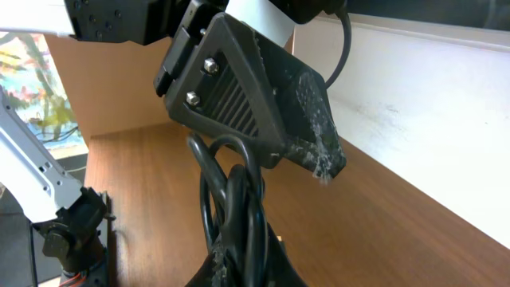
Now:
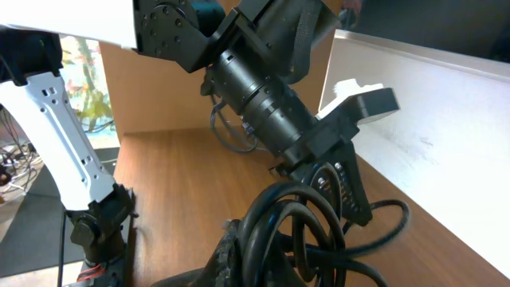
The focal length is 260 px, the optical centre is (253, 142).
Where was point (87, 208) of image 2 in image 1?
[55, 217]
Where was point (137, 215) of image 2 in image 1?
[114, 218]
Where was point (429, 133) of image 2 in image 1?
[395, 101]
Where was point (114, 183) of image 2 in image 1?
[81, 187]
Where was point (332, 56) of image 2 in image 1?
[296, 35]
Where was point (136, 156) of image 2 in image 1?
[107, 158]
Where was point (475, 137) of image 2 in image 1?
[435, 100]
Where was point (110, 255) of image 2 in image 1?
[90, 262]
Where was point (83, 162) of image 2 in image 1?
[41, 169]
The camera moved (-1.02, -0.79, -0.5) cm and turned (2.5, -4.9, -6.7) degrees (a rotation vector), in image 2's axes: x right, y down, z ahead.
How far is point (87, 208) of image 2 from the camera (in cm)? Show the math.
Match in image 1: (55, 217)
Lens distortion: small
Corrected for the turn = (55, 217) rotated by (-2.5, 4.9, 6.7) degrees = (79, 203)
Shift in x = 79 − 87 = -8 px, too small to triangulate
Depth ≈ 38.4 cm
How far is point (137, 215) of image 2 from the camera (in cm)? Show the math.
Match in image 1: (114, 218)
Lens distortion: small
Corrected for the turn = (114, 218) rotated by (-2.5, 4.9, 6.7) degrees = (132, 212)
Shift in x = 132 − 137 = -5 px, too small to triangulate
Depth ≈ 59.6 cm
